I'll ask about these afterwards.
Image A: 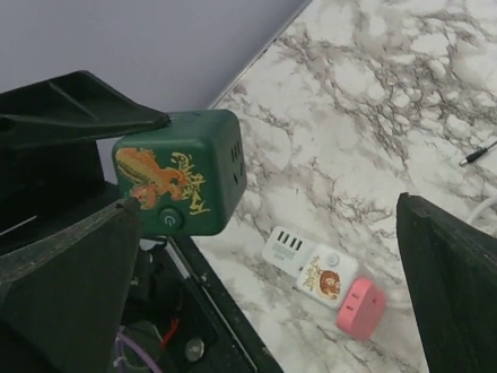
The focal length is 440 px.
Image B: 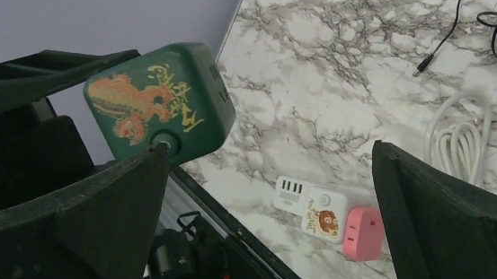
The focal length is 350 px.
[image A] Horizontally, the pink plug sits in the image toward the right.
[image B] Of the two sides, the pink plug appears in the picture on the right.
